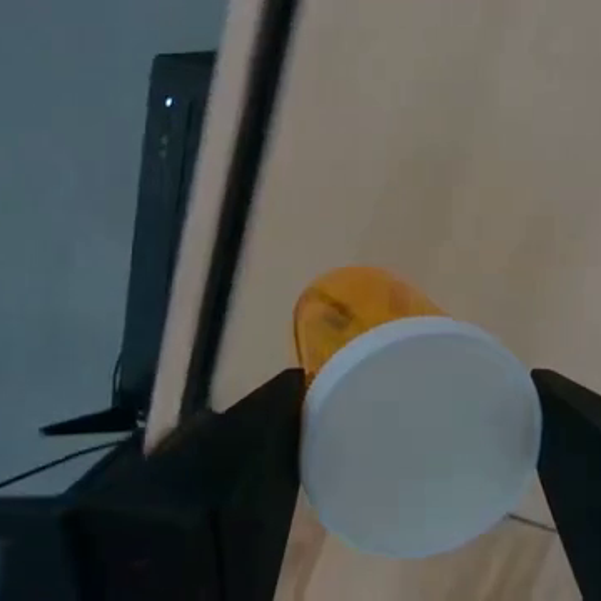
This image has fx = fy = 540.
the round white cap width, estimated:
4.1 cm
